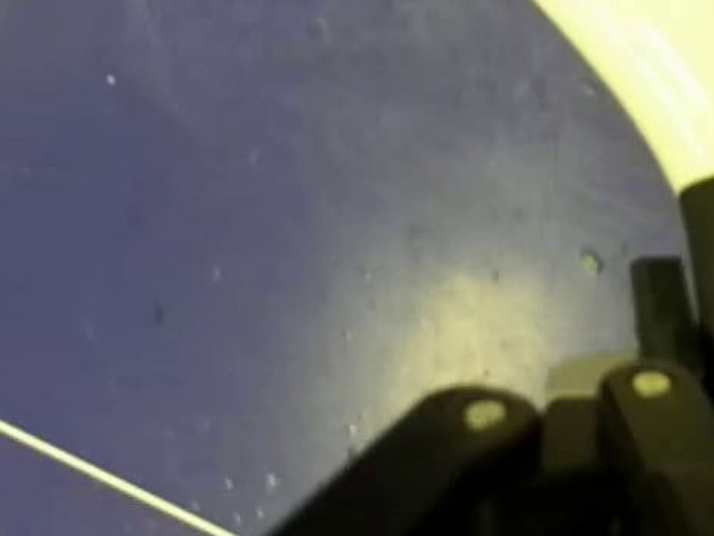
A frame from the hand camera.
What's the range from the camera to the spot at pixel [582, 350]?
About 32.8 cm
Estimate the real-world distance between the spot at pixel [407, 418] and the spot at pixel [559, 464].
About 1.7 cm
Check which of the spot at pixel [610, 194] and the spot at pixel [711, 221] is farther from the camera.
The spot at pixel [610, 194]
How far from the camera would you say the spot at pixel [559, 464] is?
About 11.9 cm
